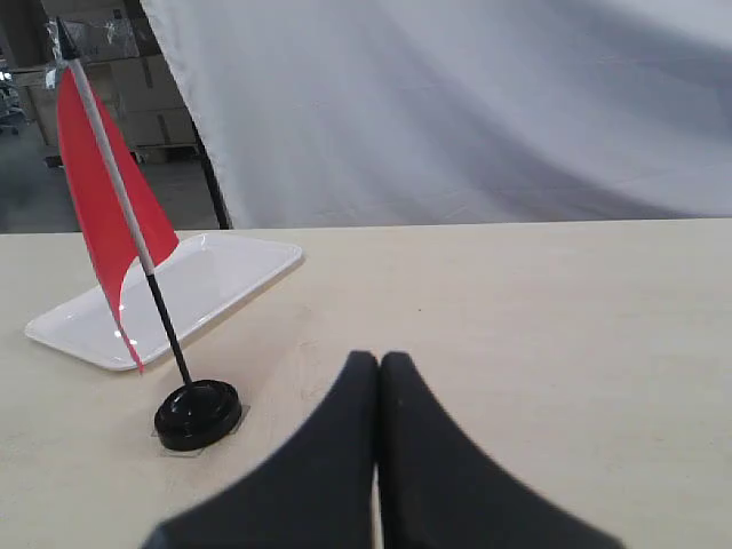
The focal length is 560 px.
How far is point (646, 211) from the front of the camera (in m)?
1.041

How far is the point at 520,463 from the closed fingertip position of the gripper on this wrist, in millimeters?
279

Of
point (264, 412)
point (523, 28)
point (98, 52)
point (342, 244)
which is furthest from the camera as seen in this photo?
point (98, 52)

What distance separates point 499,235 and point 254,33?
0.672m

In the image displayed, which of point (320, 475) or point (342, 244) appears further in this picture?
point (342, 244)

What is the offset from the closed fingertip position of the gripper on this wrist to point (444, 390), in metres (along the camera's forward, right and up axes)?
(0.314, 0.060, -0.073)

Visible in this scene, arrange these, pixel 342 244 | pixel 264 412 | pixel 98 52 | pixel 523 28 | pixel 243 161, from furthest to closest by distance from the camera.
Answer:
pixel 98 52, pixel 243 161, pixel 523 28, pixel 342 244, pixel 264 412

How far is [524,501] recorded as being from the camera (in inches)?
2.59

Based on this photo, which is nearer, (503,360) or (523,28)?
(503,360)

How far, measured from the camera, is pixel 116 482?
1.307ft

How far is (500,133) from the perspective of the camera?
1.045 m

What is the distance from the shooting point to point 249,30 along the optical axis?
107.1 centimetres

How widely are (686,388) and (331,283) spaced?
34.8cm

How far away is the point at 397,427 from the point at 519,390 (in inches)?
14.15

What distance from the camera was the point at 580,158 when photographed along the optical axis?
1033 mm

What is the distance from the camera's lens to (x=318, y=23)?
3.401 ft

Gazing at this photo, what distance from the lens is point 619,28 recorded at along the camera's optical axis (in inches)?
37.61

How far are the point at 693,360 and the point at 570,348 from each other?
0.284ft

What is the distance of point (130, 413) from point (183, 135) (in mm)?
3328

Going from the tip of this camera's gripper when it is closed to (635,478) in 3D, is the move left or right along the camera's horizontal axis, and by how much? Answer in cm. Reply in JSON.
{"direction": "right", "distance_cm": 16.0}

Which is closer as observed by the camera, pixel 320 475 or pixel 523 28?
pixel 320 475

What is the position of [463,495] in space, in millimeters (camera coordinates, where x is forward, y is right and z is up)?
(67, 12, -29)

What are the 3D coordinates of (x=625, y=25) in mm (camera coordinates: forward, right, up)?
(953, 436, 380)

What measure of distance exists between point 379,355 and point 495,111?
68.5 cm

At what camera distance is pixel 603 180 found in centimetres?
103.9

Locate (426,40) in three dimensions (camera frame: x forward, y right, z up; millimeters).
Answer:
(1009, 109, 377)

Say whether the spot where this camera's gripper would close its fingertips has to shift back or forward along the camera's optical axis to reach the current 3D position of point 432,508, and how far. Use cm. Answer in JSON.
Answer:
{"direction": "back", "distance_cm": 5.7}
